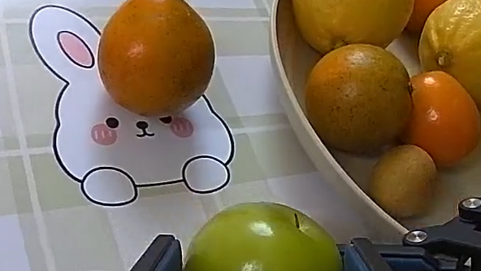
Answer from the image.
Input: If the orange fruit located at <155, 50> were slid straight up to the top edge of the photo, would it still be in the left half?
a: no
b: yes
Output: b
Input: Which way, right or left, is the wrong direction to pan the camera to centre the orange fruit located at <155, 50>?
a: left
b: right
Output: b
